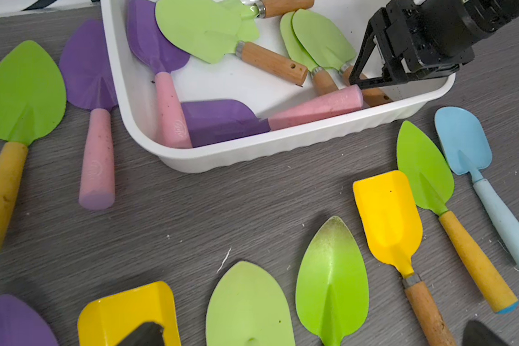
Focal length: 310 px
Question: Sorting the pink shovel handle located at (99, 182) and the lime green shovel located at (249, 331) by pixel x in ascending order, which comes first, the lime green shovel located at (249, 331) or the pink shovel handle?
Answer: the pink shovel handle

Question: If something were placed exactly halfway between the pink shovel handle and the pale blue shovel located at (460, 130), would it appear to the left of the pink shovel handle?
Answer: no

Question: From the camera's view, to sweep the pale blue shovel located at (460, 130) away from the gripper, do you sweep to the right?
Answer: yes

Question: Which of the pale blue shovel located at (460, 130) or the pink shovel handle could the wrist camera touch with a shorter straight move?
Answer: the pink shovel handle

Question: Discarding the one that sits higher in the picture, which of the pink shovel handle or the lime green shovel located at (249, 331) is kept?
Answer: the lime green shovel

Question: If two balls were rolled at equal speed straight from the camera, one to the pale blue shovel located at (460, 130) and one to the pink shovel handle, which object would be hit first, the pink shovel handle or the pale blue shovel located at (460, 130)?
Answer: the pink shovel handle

